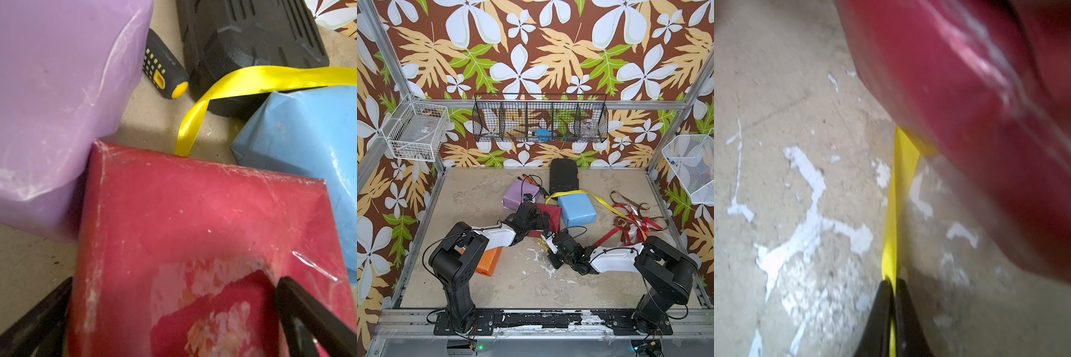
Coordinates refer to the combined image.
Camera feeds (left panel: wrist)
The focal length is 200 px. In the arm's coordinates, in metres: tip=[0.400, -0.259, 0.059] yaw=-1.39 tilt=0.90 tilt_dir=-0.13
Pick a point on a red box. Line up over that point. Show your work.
Red box: at (206, 216)
Where the gripper would land: (181, 289)
Error right in the image ≈ 0.001 m
Error up in the image ≈ 0.028 m
Image right, in the arm's axes = (cos(yaw), sin(yaw)) = (cos(-1.39), sin(-1.39)) = (0.180, -0.984)
Image up, in the arm's axes = (-sin(yaw), cos(yaw)) = (0.984, 0.180)
Move = error right × image right + error up × image up = 0.001 × (0.180, -0.984) + 0.028 × (0.984, 0.180) = (0.028, 0.004) m
Goal = tip + move = (0.400, -0.259) + (0.028, 0.004) = (0.428, -0.255) m
Length of the move = √(0.028² + 0.004²) = 0.028 m
Lined up before the move (within 0.02 m)? 0.028 ≥ 0.02, so no
